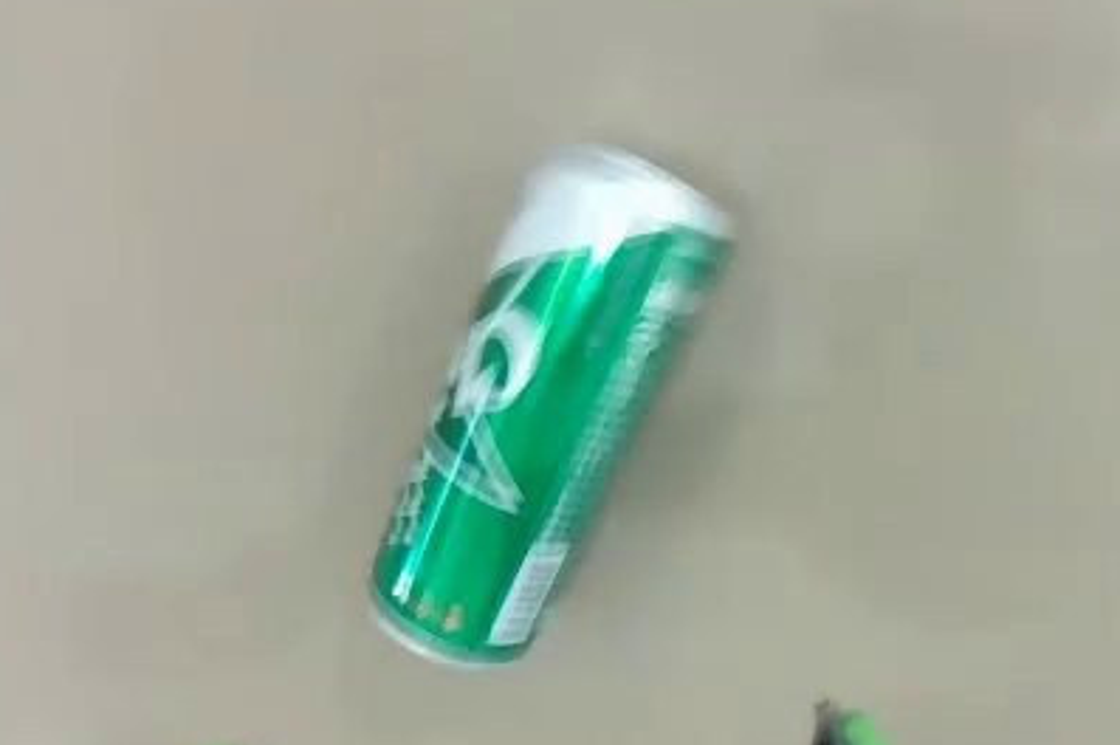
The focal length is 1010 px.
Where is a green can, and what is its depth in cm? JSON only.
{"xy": [610, 249], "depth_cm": 23.5}
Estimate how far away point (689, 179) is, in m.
0.272
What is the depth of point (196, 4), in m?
0.281
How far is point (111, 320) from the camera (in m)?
0.318
